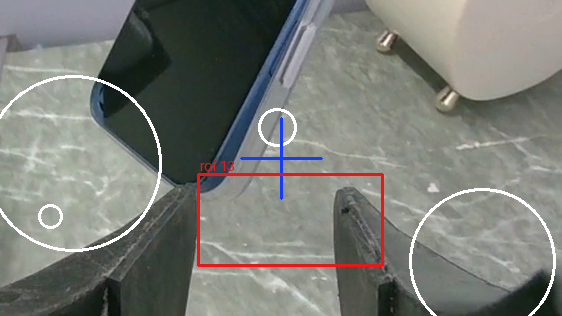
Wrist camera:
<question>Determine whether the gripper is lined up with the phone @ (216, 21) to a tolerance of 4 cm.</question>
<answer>Yes.</answer>
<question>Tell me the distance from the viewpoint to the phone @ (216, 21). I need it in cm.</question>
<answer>About 16.5 cm.</answer>
